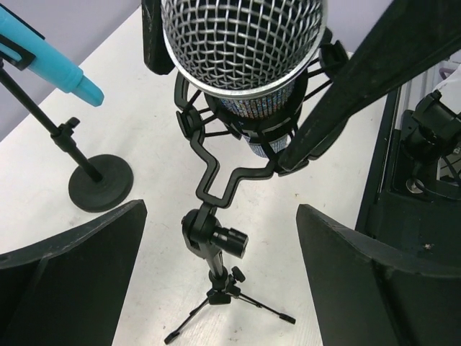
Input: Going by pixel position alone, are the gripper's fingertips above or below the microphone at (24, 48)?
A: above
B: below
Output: B
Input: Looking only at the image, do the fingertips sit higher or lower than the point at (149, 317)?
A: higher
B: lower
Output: A
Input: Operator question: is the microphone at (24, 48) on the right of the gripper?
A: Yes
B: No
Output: B
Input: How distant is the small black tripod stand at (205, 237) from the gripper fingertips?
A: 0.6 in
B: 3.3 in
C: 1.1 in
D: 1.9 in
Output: A
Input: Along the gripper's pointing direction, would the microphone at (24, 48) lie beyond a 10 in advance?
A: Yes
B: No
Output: B
